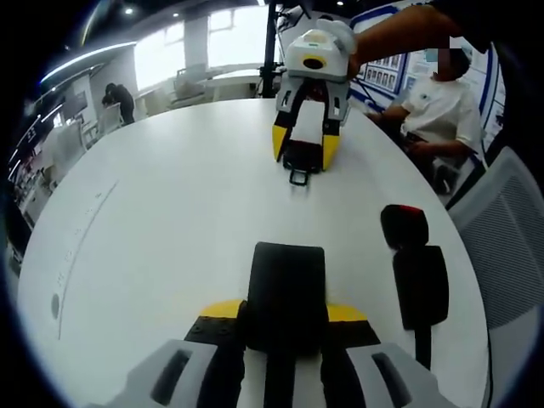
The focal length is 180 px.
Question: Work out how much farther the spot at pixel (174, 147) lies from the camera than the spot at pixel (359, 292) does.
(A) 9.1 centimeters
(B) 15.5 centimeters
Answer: (B) 15.5 centimeters

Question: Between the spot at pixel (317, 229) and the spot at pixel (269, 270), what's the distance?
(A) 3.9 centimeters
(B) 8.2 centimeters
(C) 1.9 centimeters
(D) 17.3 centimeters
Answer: (B) 8.2 centimeters

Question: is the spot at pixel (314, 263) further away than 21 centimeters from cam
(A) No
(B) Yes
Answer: (A) No

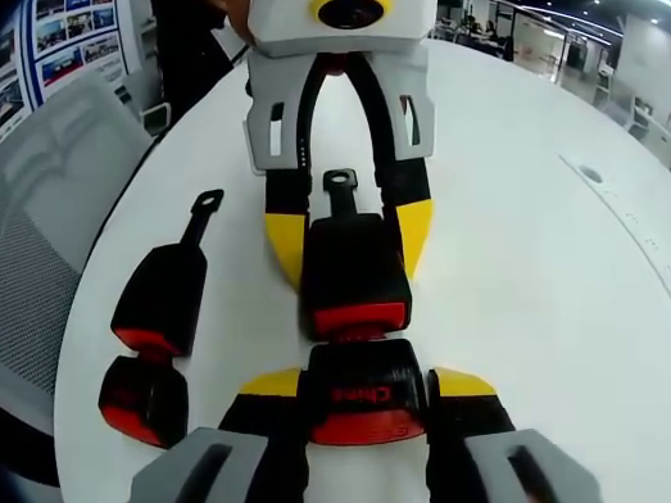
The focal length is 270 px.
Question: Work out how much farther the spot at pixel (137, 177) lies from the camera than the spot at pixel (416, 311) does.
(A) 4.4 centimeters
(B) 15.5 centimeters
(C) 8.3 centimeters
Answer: (B) 15.5 centimeters

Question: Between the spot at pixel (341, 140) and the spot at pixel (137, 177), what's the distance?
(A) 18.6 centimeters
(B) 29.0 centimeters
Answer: (B) 29.0 centimeters

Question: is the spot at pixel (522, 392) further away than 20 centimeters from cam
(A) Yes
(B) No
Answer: (B) No

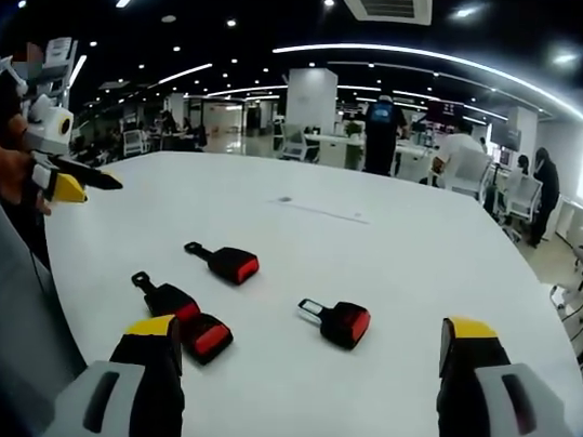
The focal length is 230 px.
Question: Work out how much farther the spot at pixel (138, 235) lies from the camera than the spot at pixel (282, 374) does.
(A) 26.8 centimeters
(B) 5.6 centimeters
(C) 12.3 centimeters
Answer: (A) 26.8 centimeters

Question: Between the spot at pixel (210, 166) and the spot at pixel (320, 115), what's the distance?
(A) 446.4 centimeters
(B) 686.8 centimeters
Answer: (A) 446.4 centimeters

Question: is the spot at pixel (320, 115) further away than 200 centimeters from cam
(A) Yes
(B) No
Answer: (A) Yes

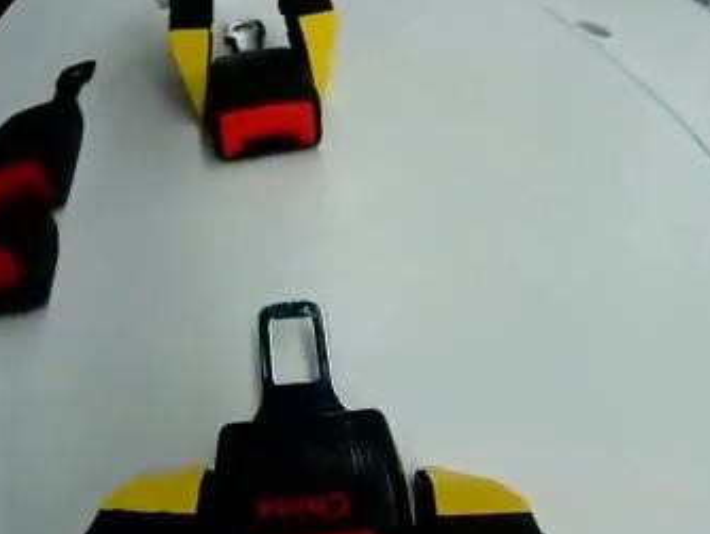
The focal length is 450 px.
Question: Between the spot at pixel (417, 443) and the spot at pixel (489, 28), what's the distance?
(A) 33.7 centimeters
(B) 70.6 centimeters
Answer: (A) 33.7 centimeters

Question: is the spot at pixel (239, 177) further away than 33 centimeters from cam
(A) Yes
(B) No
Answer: (B) No

